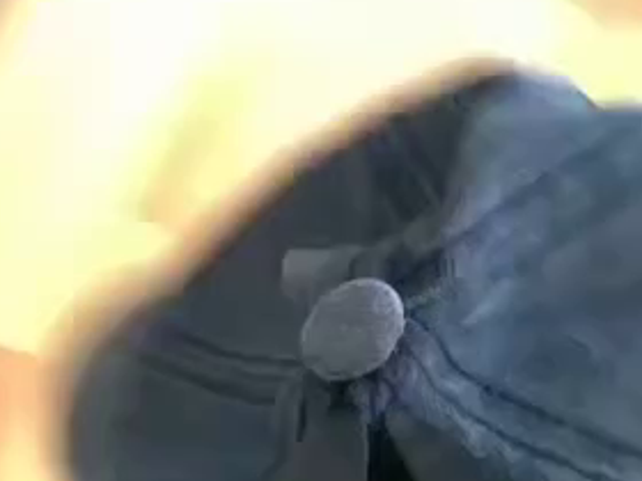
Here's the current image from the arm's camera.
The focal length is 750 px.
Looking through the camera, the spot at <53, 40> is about 365 mm away.
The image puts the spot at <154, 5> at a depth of 377 mm.
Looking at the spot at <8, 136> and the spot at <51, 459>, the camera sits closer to the spot at <51, 459>.
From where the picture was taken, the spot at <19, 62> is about 357 mm away.
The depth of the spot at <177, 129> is 345 mm.
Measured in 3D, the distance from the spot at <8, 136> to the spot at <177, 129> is 77 mm.
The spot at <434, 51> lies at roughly 368 mm from the camera.
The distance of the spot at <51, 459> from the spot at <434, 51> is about 252 mm.
